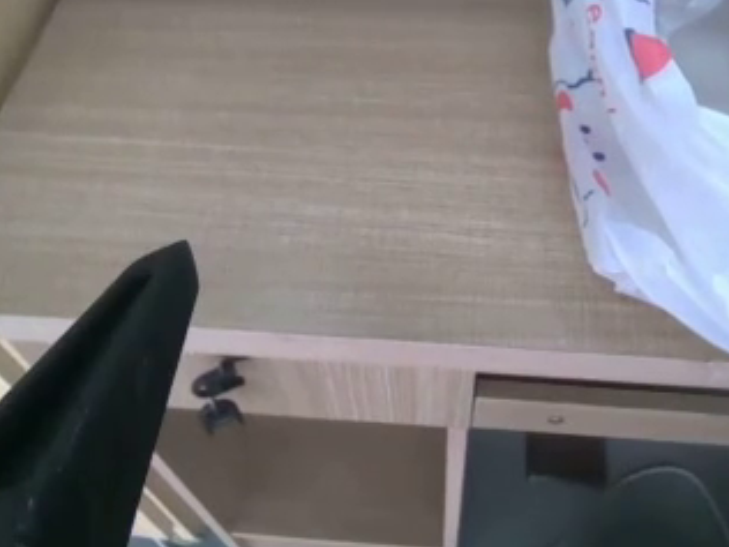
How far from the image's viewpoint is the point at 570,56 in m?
0.462

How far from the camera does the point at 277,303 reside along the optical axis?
407mm

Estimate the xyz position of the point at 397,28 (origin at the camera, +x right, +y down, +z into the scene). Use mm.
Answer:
(23, -168, 531)

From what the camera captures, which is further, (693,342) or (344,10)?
(344,10)

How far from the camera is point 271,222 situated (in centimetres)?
43.9

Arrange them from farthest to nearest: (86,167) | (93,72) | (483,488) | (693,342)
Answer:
(483,488) → (93,72) → (86,167) → (693,342)

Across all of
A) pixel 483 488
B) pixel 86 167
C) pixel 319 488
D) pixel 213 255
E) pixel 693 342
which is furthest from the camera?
pixel 483 488

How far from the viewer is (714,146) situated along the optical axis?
0.309 metres

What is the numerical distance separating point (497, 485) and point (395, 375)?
656 mm

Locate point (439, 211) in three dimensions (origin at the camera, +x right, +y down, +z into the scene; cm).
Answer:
(4.2, -3.5, 43.7)

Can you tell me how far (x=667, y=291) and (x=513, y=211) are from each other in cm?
10.4

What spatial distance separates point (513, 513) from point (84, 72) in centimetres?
78.2

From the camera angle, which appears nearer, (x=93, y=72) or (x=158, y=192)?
(x=158, y=192)

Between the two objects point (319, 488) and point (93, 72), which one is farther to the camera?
point (319, 488)

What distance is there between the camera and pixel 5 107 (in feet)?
1.654

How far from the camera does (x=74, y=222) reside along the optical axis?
0.447m

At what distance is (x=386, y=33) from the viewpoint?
52.9 cm

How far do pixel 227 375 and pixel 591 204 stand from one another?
22.2 cm

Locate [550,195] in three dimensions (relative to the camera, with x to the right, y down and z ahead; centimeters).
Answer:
(10.7, -4.5, 44.0)

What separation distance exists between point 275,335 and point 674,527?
31.95 inches

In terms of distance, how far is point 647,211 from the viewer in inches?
14.51

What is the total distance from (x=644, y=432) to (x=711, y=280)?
0.620 ft

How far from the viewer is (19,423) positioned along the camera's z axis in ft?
0.321
